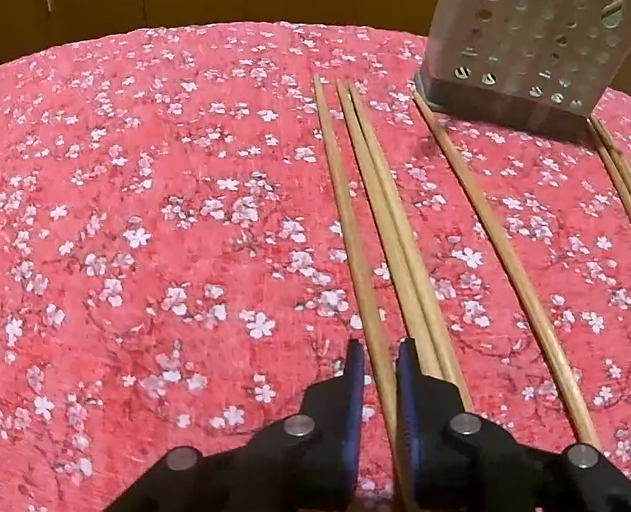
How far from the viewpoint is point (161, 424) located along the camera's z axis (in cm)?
10.9

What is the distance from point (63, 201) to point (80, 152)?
4.0 cm

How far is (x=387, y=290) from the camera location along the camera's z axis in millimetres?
143

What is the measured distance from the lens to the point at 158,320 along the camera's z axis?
0.430 feet

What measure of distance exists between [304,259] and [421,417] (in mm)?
83

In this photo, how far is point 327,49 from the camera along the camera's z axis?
0.269 meters

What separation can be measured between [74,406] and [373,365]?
10.9cm

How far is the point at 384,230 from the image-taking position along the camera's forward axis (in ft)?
0.523

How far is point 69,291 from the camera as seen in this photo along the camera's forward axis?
0.135 meters

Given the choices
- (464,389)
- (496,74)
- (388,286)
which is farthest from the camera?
(496,74)

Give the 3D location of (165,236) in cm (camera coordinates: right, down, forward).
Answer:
(-6.4, -0.8, 15.4)

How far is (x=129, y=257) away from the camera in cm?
14.6

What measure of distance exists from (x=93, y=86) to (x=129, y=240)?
0.172 metres

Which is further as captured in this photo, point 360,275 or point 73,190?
point 73,190

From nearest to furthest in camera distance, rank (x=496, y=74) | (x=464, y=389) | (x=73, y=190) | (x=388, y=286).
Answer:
(x=464, y=389)
(x=388, y=286)
(x=73, y=190)
(x=496, y=74)

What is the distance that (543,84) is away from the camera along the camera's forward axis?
0.195 metres

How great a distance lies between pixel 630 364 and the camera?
0.121 meters

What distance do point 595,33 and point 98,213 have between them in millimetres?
291

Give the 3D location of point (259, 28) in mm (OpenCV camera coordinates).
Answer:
(-57, -198, 293)

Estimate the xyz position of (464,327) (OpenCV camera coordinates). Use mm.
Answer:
(55, 27, 134)

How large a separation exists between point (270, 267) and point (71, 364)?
8.8cm

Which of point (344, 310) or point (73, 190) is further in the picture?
point (73, 190)

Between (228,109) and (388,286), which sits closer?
(388,286)
